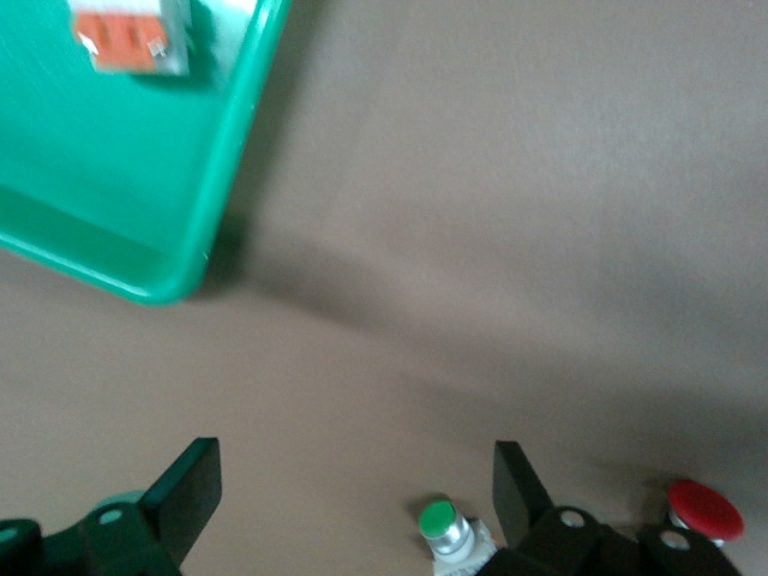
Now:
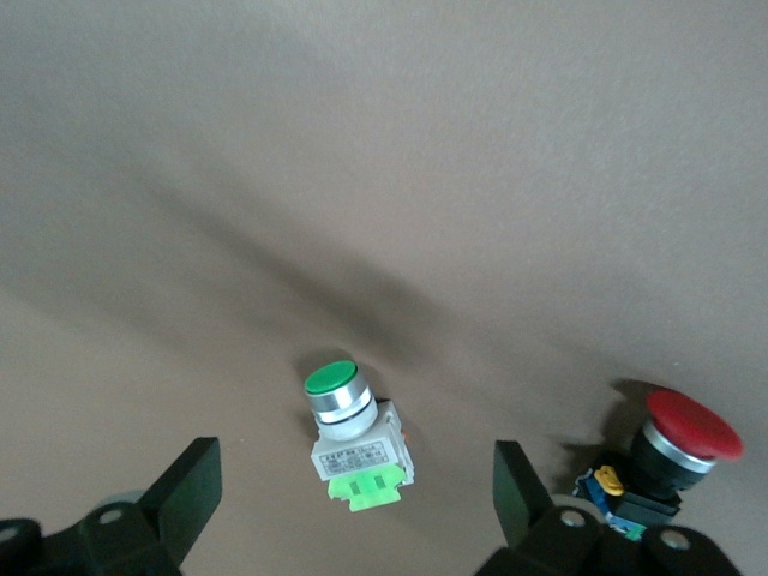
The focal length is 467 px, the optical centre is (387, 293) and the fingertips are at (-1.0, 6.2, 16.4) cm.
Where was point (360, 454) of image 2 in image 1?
[470, 570]
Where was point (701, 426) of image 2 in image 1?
[710, 513]
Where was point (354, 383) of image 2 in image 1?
[457, 520]
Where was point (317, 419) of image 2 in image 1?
[434, 549]
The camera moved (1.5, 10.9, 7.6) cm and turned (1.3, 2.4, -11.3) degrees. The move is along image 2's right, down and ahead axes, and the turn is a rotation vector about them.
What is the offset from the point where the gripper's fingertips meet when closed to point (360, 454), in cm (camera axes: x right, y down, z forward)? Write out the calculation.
Match in image 1: (470, 570)
Lens distortion: small
With the camera's turn undone = (470, 570) rotated by (-1.3, -2.4, 11.3) degrees = (394, 592)
Disparity in y = 592 - 454 = 138 px
Pixels from centre = 592 - 293 = 299 px
Depth = (focal length * move down - pixels from centre * move ahead) / disparity = (467 * 10.9 - 299 * 7.6) / 138 = (5090.3 - 2272.4) / 138 = 2817.9 / 138 = 20.4 cm
Right of the camera = (x - centre x) * depth / focal length = (360 - 387) * 20.4 / 467 = -1.2 cm
Down from the camera = (y - centre y) * depth / focal length = (454 - 293) * 20.4 / 467 = 7.0 cm
From the fingertips = (right, down, depth) - fingertips = (-1.2, 7.0, 20.4) - (-1.0, 6.2, 16.4) = (-0.2, 0.8, 4.0) cm
If I closed now, would that point be between the fingertips? no
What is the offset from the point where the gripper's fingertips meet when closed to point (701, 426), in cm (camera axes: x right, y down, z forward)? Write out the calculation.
Match in image 1: (710, 513)
Lens distortion: small
With the camera's turn undone = (710, 513) rotated by (-1.3, -2.4, 11.3) degrees = (637, 577)
Disparity in y = 577 - 426 = 151 px
Pixels from centre = 577 - 293 = 284 px
Depth = (focal length * move down - pixels from centre * move ahead) / disparity = (467 * 10.9 - 284 * 7.6) / 151 = (5090.3 - 2158.4) / 151 = 2931.9 / 151 = 19.4 cm
Right of the camera: about 13.2 cm
Down from the camera: about 5.6 cm
From the fingertips = (right, down, depth) - fingertips = (13.2, 5.6, 19.4) - (-1.0, 6.2, 16.4) = (14.2, -0.6, 3.0) cm
If I closed now, would that point be between the fingertips? no
